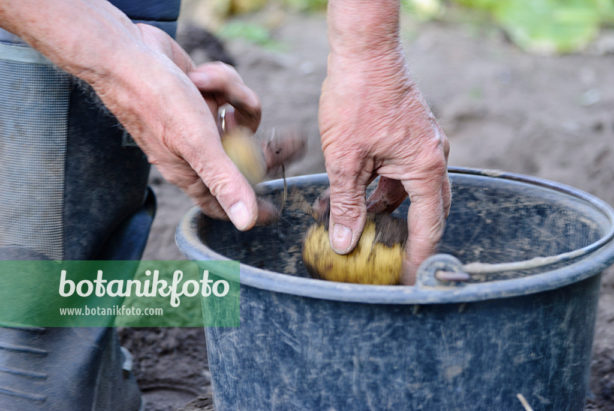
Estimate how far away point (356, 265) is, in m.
1.85
